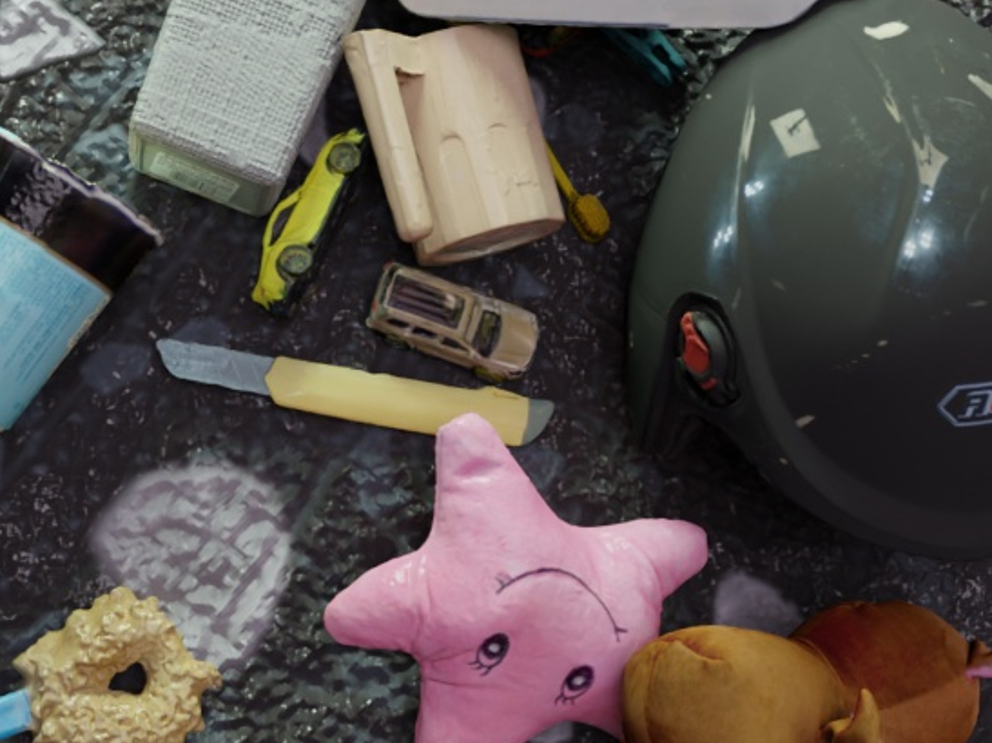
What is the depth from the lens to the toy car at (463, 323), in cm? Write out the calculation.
Opposite edges: (374, 295), (535, 355)
Actual span across the line of sight ≈ 8.8 cm
Span in pixels = sqrt((535 - 374)^2 + (355 - 295)^2) = 172 px
Focal length ≈ 1660 px
Depth = focal length * actual span / span in pixels = 1660 * 8.8 / 172 = 84.9 cm
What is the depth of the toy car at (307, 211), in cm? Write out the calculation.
Opposite edges: (351, 129), (270, 312)
Actual span across the line of sight ≈ 10.2 cm
Span in pixels = sqrt((351 - 270)^2 + (312 - 129)^2) = 200 px
Depth = focal length * actual span / span in pixels = 1660 * 10.2 / 200 = 84.7 cm
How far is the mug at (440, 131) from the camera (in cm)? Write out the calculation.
Opposite edges: (430, 32), (495, 253)
Actual span across the line of sight ≈ 11.6 cm
Span in pixels = sqrt((495 - 430)^2 + (253 - 32)^2) = 230 px
Depth = focal length * actual span / span in pixels = 1660 * 11.6 / 230 = 83.7 cm
